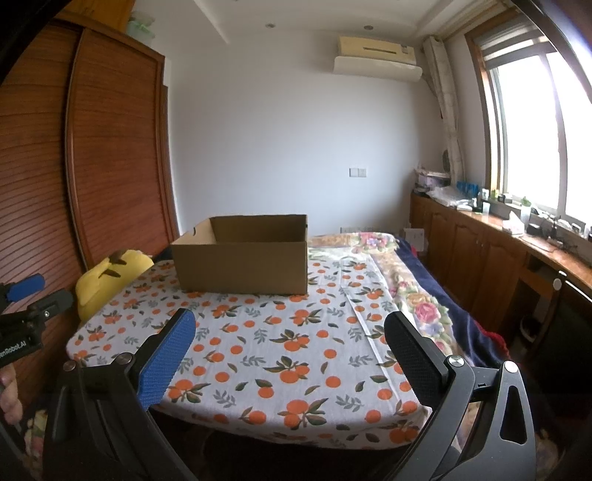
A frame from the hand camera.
[request] checking depth order, point (214,310) or point (222,207) nearer the camera? Answer in a sentence.
[reply] Point (214,310) is in front.
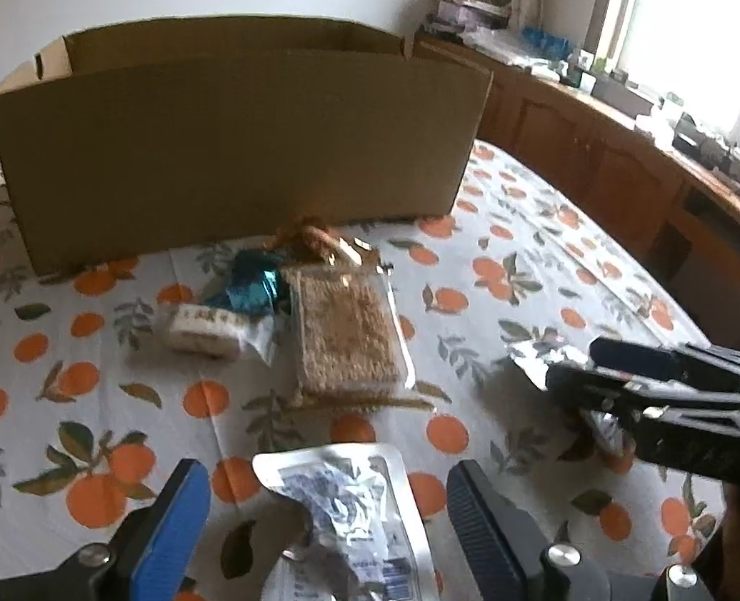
[request] checking depth order, point (597,482) or point (553,409) nearer the camera? Answer in a sentence.
[reply] Point (597,482) is in front.
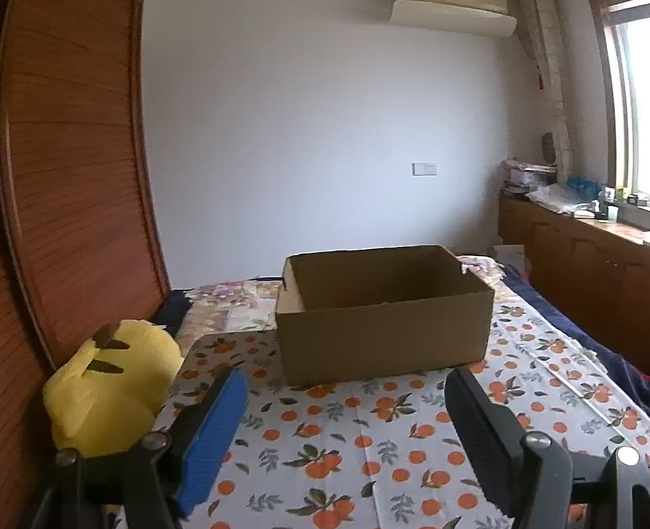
[request] checking depth order, point (448,320) or point (529,178) nearer the camera? Answer in a sentence.
[reply] Point (448,320) is in front.
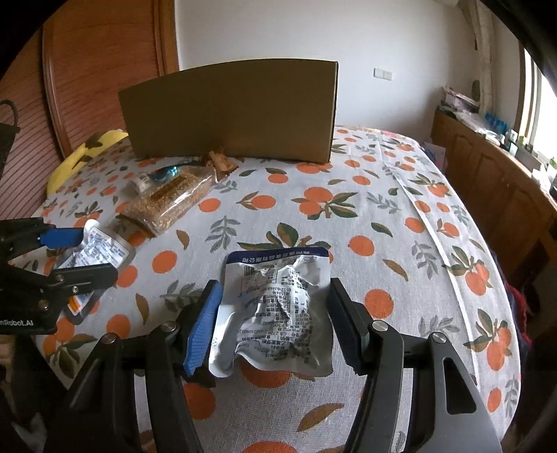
[request] checking depth order, point (208,265) or point (429,92) nearer the camera? Answer in a sentence.
[reply] Point (208,265) is in front.
